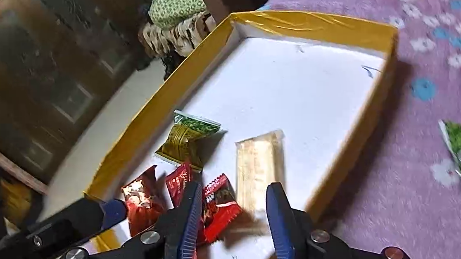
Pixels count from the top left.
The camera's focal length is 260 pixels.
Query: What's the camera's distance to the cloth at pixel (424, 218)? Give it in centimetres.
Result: Depth: 12.6 cm.
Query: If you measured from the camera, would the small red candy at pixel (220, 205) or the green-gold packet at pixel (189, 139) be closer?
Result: Looks like the small red candy.
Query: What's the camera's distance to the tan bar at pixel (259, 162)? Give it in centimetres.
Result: Depth: 21.2 cm.
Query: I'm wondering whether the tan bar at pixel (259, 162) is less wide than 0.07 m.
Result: Yes.
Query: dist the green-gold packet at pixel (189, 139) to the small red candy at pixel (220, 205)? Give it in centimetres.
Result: Just about 7.7 cm.
